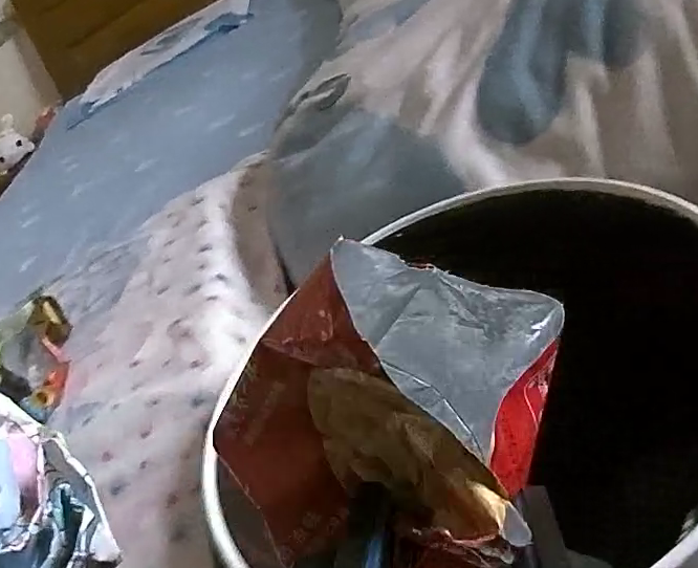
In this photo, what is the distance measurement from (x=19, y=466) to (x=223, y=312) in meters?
0.205

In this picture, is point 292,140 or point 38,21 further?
point 38,21

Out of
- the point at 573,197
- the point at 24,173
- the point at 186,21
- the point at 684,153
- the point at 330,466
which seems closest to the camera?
the point at 330,466

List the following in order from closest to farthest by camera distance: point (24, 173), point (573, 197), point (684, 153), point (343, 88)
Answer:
point (573, 197) → point (684, 153) → point (343, 88) → point (24, 173)

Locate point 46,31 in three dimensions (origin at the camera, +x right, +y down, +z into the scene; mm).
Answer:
(-1193, -977, 2172)

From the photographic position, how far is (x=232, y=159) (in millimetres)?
827

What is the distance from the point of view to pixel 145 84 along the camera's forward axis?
173.4 centimetres

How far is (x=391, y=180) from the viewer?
36.2 cm

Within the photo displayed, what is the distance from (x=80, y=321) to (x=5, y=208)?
127.9 centimetres

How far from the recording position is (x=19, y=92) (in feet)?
7.686

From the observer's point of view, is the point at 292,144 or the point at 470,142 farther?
the point at 292,144

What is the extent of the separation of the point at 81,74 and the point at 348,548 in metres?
2.560

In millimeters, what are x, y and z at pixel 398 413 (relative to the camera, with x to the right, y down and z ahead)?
(8, 21, 104)

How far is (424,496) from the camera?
10.2 centimetres

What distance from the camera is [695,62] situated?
0.297 metres

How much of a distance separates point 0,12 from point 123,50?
1.978ft

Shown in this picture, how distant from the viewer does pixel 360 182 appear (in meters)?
0.376

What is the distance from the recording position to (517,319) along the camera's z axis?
0.118 meters

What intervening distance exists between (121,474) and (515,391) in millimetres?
228

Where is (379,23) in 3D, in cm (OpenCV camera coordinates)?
(2.2, -23.3, 54.4)

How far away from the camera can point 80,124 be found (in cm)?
183.8

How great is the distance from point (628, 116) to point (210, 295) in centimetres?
25.1
